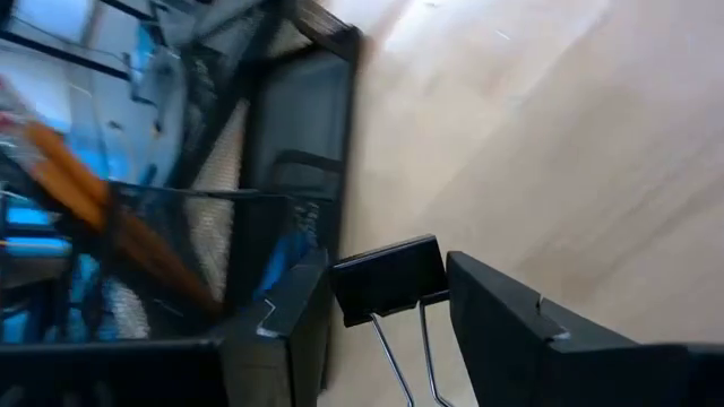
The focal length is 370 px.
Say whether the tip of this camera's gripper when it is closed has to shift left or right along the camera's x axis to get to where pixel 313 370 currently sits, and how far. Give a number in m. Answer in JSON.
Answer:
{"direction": "left", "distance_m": 0.020}

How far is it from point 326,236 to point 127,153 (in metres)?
3.418

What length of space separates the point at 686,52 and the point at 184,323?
24.9cm

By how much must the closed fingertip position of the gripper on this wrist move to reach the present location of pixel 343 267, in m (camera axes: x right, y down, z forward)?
(-0.016, -0.002, -0.007)

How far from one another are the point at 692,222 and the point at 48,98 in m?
4.862

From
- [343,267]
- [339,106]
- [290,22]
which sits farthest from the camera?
[290,22]

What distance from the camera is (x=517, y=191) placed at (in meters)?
0.144

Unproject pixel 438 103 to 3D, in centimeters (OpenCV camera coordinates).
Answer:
(3.5, -4.9, 17.3)

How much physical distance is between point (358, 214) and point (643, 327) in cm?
12.8

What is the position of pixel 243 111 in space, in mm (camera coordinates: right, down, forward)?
(-93, -73, 281)

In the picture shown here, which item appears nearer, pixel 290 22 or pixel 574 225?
pixel 574 225

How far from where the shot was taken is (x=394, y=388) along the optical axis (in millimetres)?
169

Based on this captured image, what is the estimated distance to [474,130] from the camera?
0.160m

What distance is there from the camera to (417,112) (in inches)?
7.09

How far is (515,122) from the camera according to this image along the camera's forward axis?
14.8cm

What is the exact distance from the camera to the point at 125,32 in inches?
120.82

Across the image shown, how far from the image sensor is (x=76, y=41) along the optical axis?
304.1 cm

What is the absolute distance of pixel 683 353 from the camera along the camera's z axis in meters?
0.036

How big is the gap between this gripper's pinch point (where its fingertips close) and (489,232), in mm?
58

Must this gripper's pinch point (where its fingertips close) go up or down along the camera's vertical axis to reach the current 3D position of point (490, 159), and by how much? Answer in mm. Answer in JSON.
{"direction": "up", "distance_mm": 39}

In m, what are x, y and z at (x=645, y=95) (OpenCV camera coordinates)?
(0.094, -0.037, 0.121)

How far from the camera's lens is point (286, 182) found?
234 mm

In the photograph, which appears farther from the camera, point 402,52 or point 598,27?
point 402,52

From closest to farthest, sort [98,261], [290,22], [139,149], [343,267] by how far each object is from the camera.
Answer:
[343,267]
[98,261]
[290,22]
[139,149]

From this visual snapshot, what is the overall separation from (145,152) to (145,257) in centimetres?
302.8

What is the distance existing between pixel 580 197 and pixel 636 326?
0.045 meters

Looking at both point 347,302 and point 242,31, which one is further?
point 242,31
